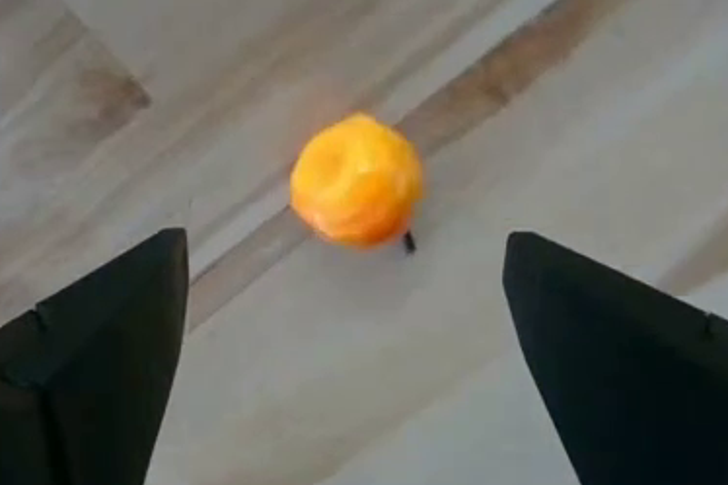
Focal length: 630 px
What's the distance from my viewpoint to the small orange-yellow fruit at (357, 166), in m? 0.144 m.
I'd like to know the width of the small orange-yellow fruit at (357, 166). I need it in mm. 30 mm.
